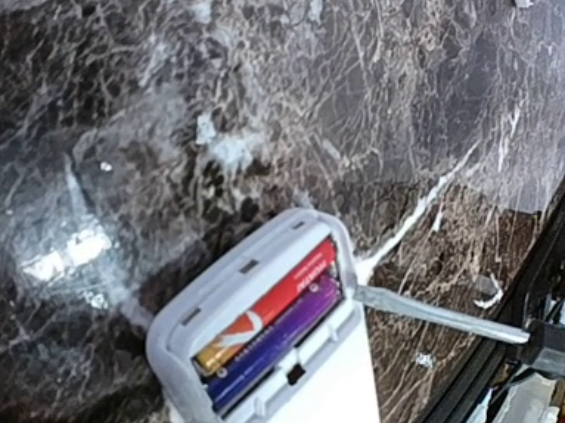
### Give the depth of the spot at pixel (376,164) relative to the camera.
~15.4 centimeters.

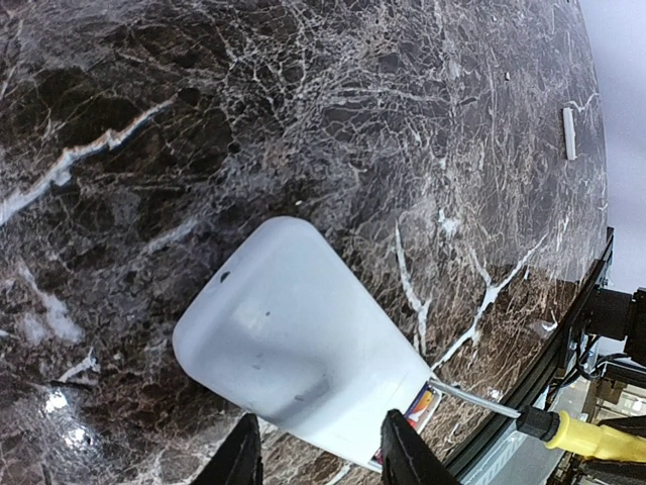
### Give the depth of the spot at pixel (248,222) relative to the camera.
~10.5 centimeters.

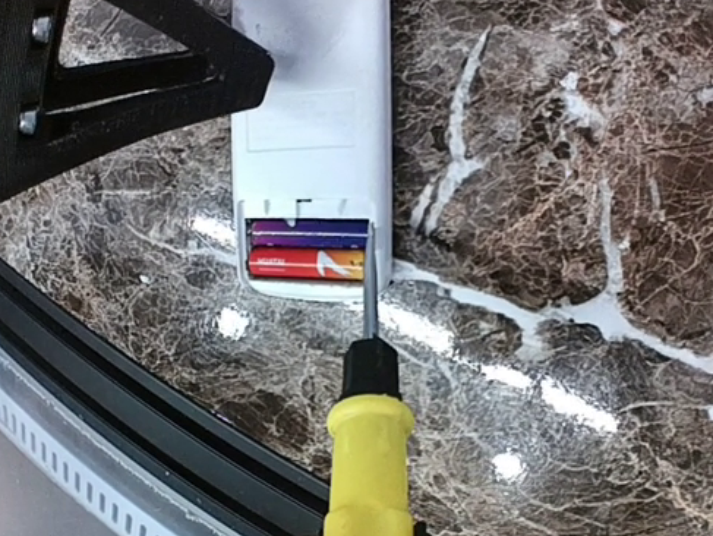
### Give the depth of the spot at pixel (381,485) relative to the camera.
~8.7 centimeters.

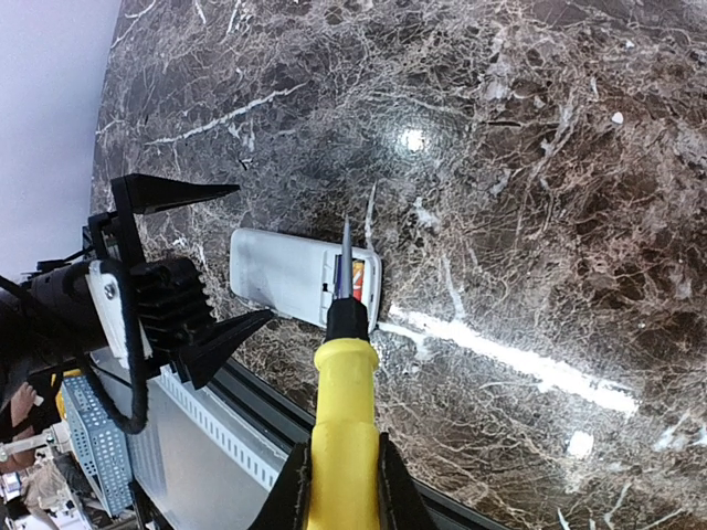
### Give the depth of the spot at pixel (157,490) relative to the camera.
~56.3 centimeters.

